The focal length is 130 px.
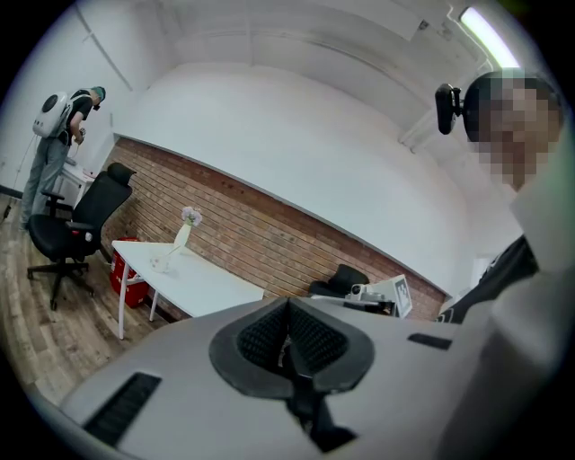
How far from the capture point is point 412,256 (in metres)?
1.053

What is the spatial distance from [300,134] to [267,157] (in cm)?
37.5

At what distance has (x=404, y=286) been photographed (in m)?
0.182

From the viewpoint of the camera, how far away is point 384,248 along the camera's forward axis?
1.023m

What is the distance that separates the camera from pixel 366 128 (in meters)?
1.114

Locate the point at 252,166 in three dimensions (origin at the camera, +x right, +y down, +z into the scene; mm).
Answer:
(-270, -481, 959)

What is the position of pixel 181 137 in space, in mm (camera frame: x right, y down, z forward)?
(-996, -870, 925)

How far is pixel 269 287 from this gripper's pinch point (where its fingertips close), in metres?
1.004

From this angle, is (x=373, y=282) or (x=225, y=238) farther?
(x=373, y=282)

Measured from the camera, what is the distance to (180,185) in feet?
3.363

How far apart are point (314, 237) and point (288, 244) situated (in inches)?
8.76

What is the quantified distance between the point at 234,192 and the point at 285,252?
0.643 m

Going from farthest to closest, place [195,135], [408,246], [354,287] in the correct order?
[408,246]
[195,135]
[354,287]

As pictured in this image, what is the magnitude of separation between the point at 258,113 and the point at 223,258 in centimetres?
131.7

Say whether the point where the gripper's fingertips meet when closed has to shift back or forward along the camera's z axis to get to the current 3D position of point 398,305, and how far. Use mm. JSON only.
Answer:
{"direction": "forward", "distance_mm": 43}

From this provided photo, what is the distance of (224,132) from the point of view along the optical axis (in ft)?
3.162

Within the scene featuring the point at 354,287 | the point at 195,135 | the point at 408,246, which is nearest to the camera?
the point at 354,287

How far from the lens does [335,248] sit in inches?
43.59

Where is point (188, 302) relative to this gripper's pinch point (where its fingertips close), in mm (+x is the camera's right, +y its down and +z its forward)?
(-398, 232, 315)

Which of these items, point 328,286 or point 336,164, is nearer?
point 328,286

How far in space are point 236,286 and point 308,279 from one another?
55.5 cm

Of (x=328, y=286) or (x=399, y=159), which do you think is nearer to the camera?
(x=328, y=286)

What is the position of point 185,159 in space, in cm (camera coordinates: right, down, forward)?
(-99.7, -69.0, 105.4)

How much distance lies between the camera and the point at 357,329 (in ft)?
0.187

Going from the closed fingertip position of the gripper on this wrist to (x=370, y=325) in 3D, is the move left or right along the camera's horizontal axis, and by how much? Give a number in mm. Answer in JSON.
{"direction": "right", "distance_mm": 38}

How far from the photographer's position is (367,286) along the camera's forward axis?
0.718 ft

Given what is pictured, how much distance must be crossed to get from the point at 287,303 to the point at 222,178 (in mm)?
1232
